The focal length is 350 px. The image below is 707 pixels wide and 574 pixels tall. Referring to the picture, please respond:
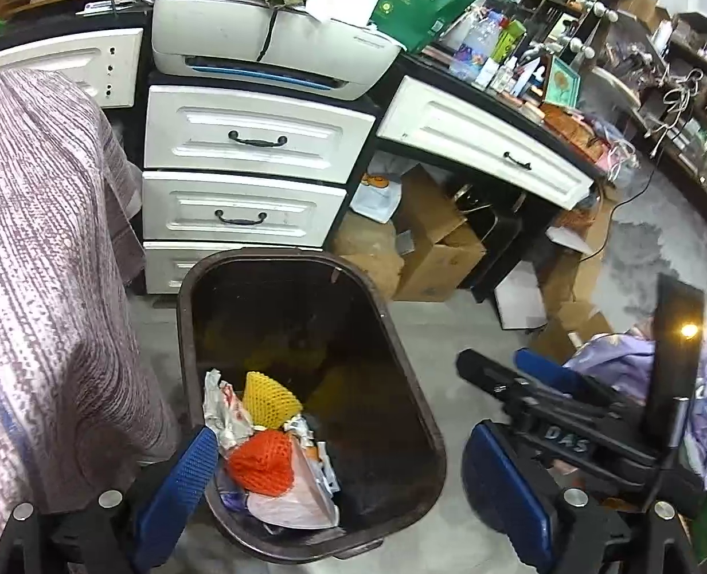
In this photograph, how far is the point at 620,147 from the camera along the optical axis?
0.94m

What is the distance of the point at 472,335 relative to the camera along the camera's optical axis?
50.21 inches

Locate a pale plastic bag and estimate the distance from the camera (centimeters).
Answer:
[295,504], 35.4 centimeters

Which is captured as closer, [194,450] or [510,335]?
[194,450]

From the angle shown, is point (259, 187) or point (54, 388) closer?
point (54, 388)

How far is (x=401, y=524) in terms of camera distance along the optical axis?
9.07 inches

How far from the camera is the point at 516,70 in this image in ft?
2.89

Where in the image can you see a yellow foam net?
[269,400]

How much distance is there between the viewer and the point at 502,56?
0.84m

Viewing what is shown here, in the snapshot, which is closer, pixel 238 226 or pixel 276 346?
pixel 276 346

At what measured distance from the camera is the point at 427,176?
45.05 inches

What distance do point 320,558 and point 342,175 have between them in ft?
2.29

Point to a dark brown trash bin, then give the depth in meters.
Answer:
(400, 380), 0.339 meters

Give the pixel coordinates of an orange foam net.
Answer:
(262, 464)

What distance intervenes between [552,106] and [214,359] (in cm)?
118.3

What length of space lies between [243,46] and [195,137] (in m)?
0.20

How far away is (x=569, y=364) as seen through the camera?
0.63 metres

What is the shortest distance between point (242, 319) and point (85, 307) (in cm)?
32.7

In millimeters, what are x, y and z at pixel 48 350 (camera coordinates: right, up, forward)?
(-94, -16, 77)

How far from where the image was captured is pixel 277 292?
41.5 centimetres

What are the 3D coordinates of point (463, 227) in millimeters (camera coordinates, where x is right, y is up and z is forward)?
(377, 210, 1163)
